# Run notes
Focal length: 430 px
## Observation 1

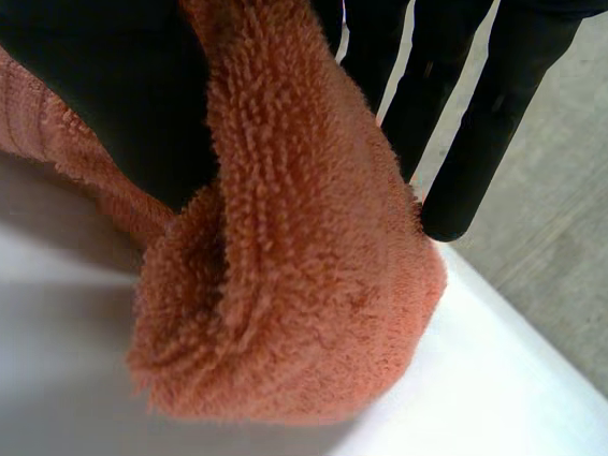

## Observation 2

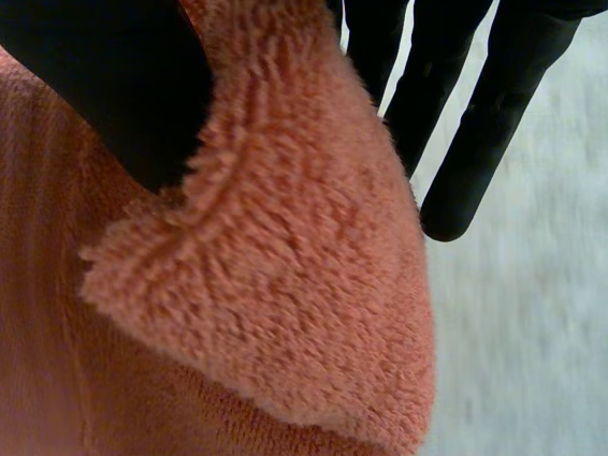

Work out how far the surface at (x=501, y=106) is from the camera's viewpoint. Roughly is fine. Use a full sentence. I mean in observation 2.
Judging by eye, the surface at (x=501, y=106) is 11 centimeters from the camera.
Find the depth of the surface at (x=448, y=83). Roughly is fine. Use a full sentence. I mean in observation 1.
From where the picture was taken, the surface at (x=448, y=83) is about 13 centimeters away.
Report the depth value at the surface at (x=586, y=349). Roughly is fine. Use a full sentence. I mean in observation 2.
The camera sees the surface at (x=586, y=349) at a depth of 45 centimeters.
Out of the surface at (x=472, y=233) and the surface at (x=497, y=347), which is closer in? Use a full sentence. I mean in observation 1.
Between the surface at (x=472, y=233) and the surface at (x=497, y=347), the lens is nearest to the surface at (x=497, y=347).
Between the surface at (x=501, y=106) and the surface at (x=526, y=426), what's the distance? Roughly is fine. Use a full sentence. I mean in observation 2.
The surface at (x=501, y=106) and the surface at (x=526, y=426) are 43 centimeters apart.
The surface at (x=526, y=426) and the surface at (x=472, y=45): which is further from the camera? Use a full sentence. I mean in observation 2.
For the surface at (x=526, y=426) versus the surface at (x=472, y=45), the deeper object is the surface at (x=472, y=45).
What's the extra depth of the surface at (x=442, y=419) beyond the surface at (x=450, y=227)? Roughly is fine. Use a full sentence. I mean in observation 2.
Compared with the surface at (x=450, y=227), the surface at (x=442, y=419) is farther from the lens by 31 centimeters.
